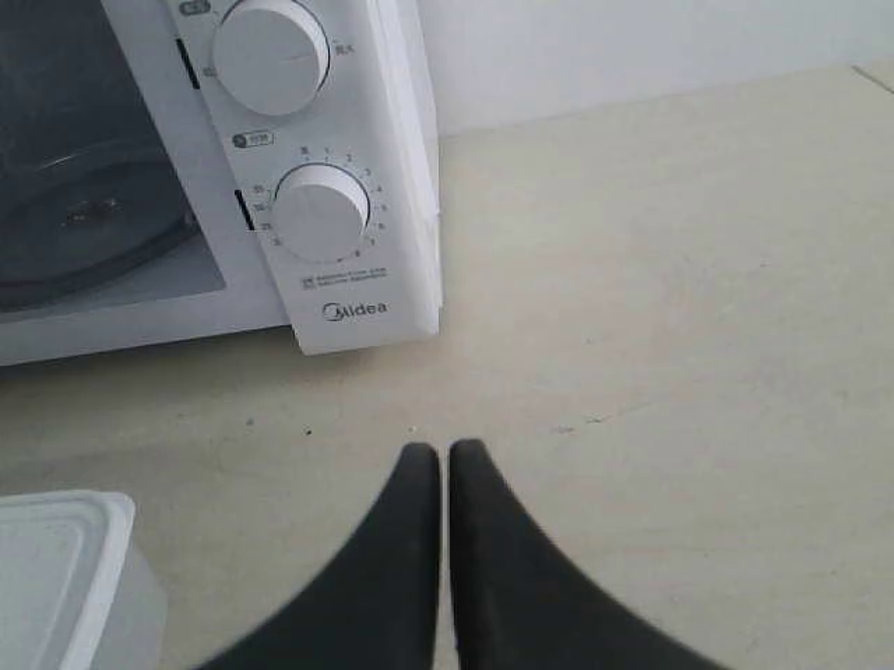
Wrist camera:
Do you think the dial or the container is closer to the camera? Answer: the container
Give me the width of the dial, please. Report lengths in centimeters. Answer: approximately 4.3 cm
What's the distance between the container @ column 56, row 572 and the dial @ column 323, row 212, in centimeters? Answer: approximately 17.7 cm
